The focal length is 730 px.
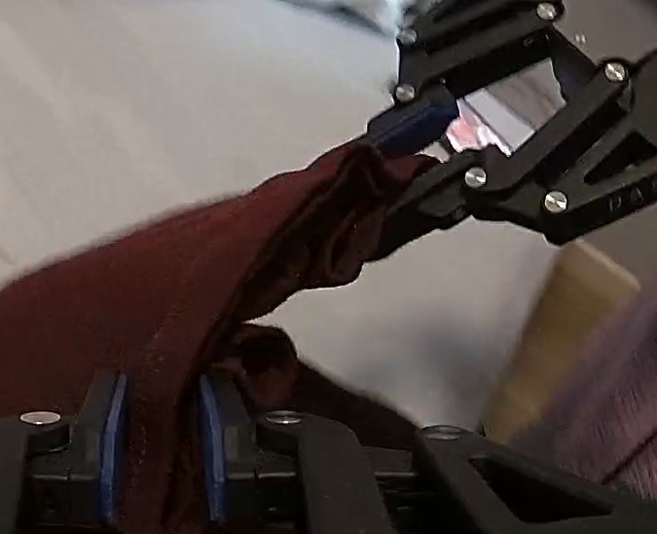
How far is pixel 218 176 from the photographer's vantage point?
471mm

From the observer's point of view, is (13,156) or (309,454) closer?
(309,454)

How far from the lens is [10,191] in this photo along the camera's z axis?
1.291 feet

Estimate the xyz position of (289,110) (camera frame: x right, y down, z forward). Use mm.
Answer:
(-28, -120, 554)

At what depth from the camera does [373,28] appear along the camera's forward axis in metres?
0.711

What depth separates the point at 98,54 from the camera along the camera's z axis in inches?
20.52

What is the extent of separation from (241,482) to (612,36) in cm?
17.0

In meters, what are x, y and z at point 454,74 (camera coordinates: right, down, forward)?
(0.040, -0.058, 0.216)

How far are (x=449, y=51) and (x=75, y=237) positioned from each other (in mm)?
252

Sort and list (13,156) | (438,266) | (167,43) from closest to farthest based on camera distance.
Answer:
(13,156) → (438,266) → (167,43)

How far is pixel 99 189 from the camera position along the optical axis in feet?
1.388

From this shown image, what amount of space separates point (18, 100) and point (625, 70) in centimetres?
39.8

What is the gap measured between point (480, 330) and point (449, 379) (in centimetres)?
5.2

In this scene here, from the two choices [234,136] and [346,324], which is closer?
[346,324]

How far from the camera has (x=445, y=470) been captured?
0.090m

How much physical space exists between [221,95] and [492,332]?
0.263 meters

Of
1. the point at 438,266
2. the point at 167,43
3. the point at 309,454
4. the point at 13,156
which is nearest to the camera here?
the point at 309,454

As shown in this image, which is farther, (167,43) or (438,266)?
(167,43)

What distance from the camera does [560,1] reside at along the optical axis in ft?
0.695

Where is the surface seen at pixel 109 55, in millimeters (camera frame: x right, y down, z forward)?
(-165, -163, 525)

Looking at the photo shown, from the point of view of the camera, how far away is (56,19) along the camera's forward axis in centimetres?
53.6

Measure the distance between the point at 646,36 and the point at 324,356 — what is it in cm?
25.4

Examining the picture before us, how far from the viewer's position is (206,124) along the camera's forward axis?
505mm
